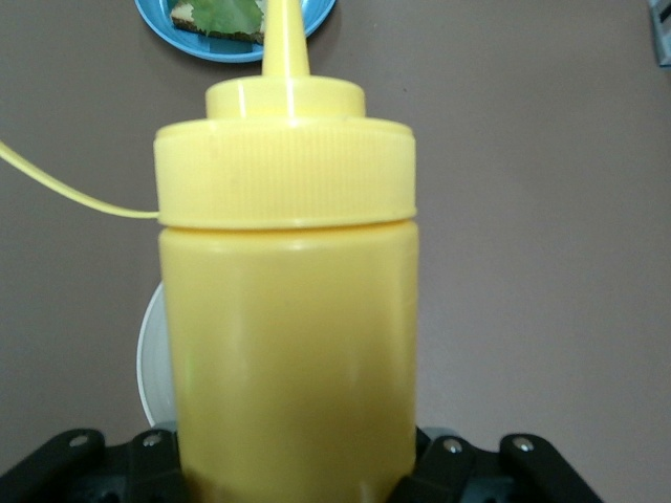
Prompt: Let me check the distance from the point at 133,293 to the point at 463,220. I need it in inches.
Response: 11.0 in

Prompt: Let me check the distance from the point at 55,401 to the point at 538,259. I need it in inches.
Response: 15.7 in

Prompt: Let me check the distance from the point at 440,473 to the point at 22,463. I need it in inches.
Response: 3.8 in

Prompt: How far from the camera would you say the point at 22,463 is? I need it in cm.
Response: 9.1 cm

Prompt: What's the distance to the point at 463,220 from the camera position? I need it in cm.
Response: 34.4 cm

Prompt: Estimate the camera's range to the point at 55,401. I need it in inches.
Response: 12.1 in

